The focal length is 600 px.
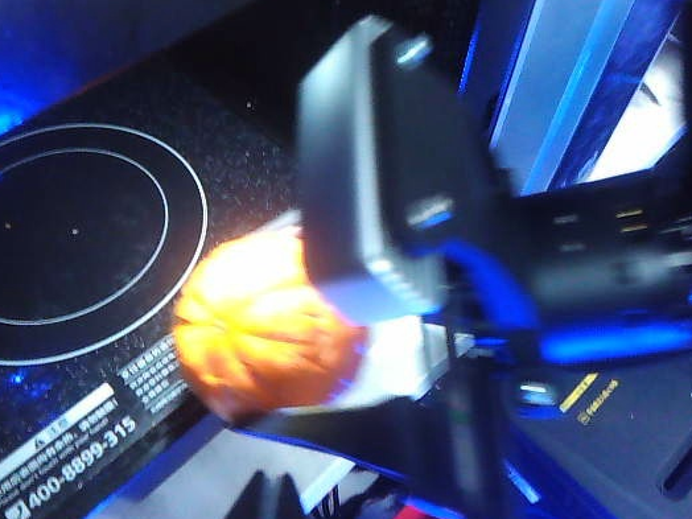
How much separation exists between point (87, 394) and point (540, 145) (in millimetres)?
246

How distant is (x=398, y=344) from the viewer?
0.34 metres

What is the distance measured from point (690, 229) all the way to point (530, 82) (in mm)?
138

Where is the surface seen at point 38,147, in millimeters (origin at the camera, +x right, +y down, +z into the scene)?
(-184, -67, 356)

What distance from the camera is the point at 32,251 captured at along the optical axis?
31.5 centimetres

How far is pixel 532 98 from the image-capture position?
11.11 inches

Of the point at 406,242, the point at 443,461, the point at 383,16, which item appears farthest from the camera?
the point at 383,16

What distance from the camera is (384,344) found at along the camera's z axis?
33.6 cm

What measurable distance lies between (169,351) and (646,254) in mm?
211

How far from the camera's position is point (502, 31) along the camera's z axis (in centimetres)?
24.7

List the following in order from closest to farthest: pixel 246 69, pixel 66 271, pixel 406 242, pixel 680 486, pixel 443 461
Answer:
1. pixel 406 242
2. pixel 443 461
3. pixel 66 271
4. pixel 246 69
5. pixel 680 486

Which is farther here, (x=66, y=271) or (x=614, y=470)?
(x=614, y=470)

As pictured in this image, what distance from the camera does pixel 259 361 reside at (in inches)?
7.98

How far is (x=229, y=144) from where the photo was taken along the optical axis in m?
0.36

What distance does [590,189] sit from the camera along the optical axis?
17.8cm

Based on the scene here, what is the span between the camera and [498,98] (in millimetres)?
289

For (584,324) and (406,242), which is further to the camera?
(584,324)

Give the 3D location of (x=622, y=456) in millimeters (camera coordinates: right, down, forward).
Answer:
(248, 177, 554)

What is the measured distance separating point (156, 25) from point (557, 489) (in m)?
0.58

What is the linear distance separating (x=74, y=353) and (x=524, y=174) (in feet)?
0.80

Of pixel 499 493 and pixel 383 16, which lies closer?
pixel 499 493

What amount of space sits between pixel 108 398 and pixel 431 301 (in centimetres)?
20.3

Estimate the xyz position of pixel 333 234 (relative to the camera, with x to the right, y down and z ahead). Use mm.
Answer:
(-3, -5, 120)
